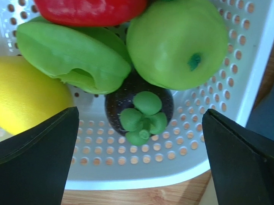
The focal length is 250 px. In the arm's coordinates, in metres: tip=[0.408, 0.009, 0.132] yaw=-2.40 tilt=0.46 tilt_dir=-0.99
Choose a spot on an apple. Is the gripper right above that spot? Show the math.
Apple: pixel (179, 39)
Spot straight below the gripper: (133, 70)
Error right in the picture: about 0.031 m
Error up in the picture: about 0.035 m
Picture right, in the arm's axes = (cos(yaw), sin(yaw)) = (cos(-2.40), sin(-2.40)) = (-0.737, -0.675)
Picture up, in the arm's axes = (-sin(yaw), cos(yaw)) = (0.675, -0.737)
Move = error right * picture right + error up * picture up = 0.031 * (-0.737, -0.675) + 0.035 * (0.675, -0.737) = (0.001, -0.047) m
Goal = tip + move = (0.408, 0.009) + (0.001, -0.047) = (0.409, -0.038) m
Distance to move = sqrt(0.001^2 + (-0.047)^2) = 0.047 m
Lined up (within 0.02 m)? 0.047 >= 0.02, so no
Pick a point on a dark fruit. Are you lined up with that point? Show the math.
Dark fruit: pixel (139, 107)
Spot straight below the gripper: (133, 70)
Error right in the picture: about 0.004 m
Error up in the picture: about -0.025 m
Picture right, in the arm's axes = (cos(yaw), sin(yaw)) = (cos(-2.40), sin(-2.40)) = (-0.737, -0.675)
Picture up, in the arm's axes = (-sin(yaw), cos(yaw)) = (0.675, -0.737)
Move = error right * picture right + error up * picture up = 0.004 * (-0.737, -0.675) + (-0.025) * (0.675, -0.737) = (-0.020, 0.016) m
Goal = tip + move = (0.408, 0.009) + (-0.020, 0.016) = (0.388, 0.025) m
Distance to move = sqrt((-0.020)^2 + 0.016^2) = 0.026 m
Lined up (within 0.02 m)? 0.026 >= 0.02, so no
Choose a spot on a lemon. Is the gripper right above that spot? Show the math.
Lemon: pixel (22, 93)
Spot straight below the gripper: (133, 70)
Error right in the picture: about -0.089 m
Error up in the picture: about -0.010 m
Picture right, in the arm's axes = (cos(yaw), sin(yaw)) = (cos(-2.40), sin(-2.40)) = (-0.737, -0.675)
Picture up, in the arm's axes = (-sin(yaw), cos(yaw)) = (0.675, -0.737)
Move = error right * picture right + error up * picture up = -0.089 * (-0.737, -0.675) + (-0.010) * (0.675, -0.737) = (0.059, 0.067) m
Goal = tip + move = (0.408, 0.009) + (0.059, 0.067) = (0.467, 0.076) m
Distance to move = sqrt(0.059^2 + 0.067^2) = 0.089 m
Lined up (within 0.02 m)? 0.089 >= 0.02, so no
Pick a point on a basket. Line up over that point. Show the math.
Basket: pixel (265, 34)
Spot straight below the gripper: (133, 70)
Error right in the picture: about 0.085 m
Error up in the picture: about 0.041 m
Picture right, in the arm's axes = (cos(yaw), sin(yaw)) = (cos(-2.40), sin(-2.40)) = (-0.737, -0.675)
Picture up, in the arm's axes = (-sin(yaw), cos(yaw)) = (0.675, -0.737)
Move = error right * picture right + error up * picture up = 0.085 * (-0.737, -0.675) + 0.041 * (0.675, -0.737) = (-0.035, -0.088) m
Goal = tip + move = (0.408, 0.009) + (-0.035, -0.088) = (0.373, -0.079) m
Distance to move = sqrt((-0.035)^2 + (-0.088)^2) = 0.095 m
Lined up to begin with (within 0.02 m)? 0.095 >= 0.02, so no
